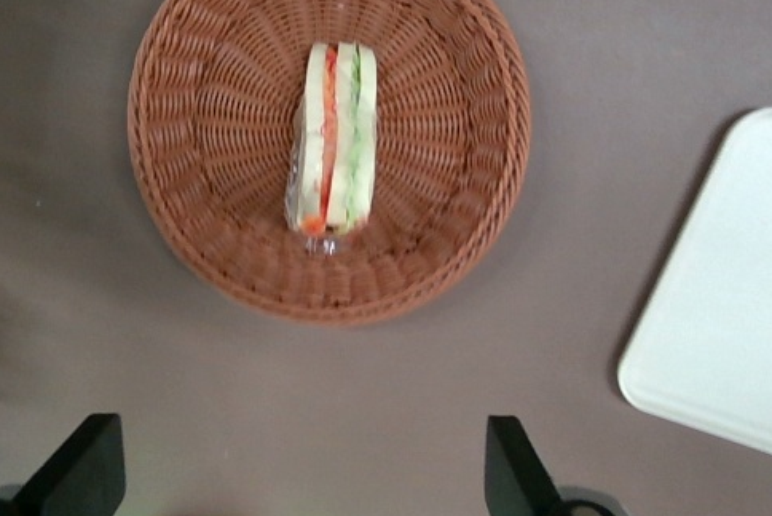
Question: To put the basket at (217, 80) where the triangular white-bread sandwich at (338, 106) is, should it go right or left in the photo?
Answer: Right.

Question: To steer the gripper away from the basket at (217, 80), which vertical direction in the image is correct?
Answer: Down.

Question: Considering only vertical motion in the image, which direction moves the gripper toward the triangular white-bread sandwich at (338, 106)?
Answer: Up.

Question: Is 6 inches of forward travel enough to carry the fingertips beyond the point where they line up with the basket at (217, 80)? Answer yes or no.
Answer: No.

